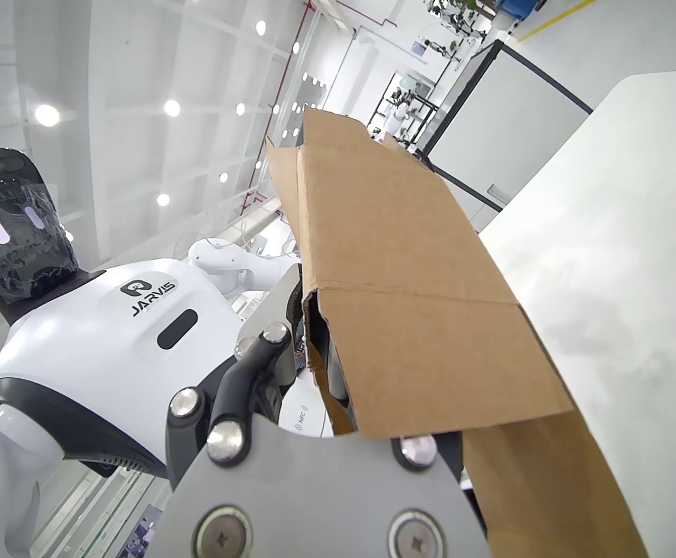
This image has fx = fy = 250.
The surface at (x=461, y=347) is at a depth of 7.4 cm.
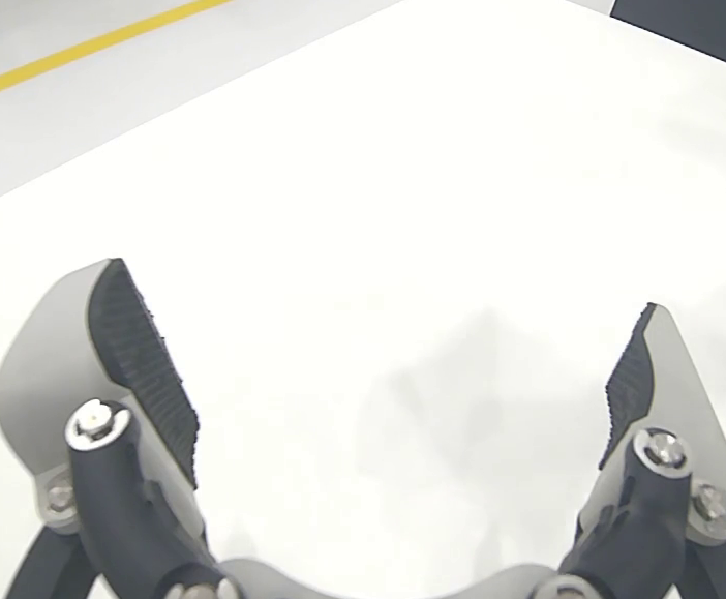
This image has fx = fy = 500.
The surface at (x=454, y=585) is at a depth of 22.4 cm.
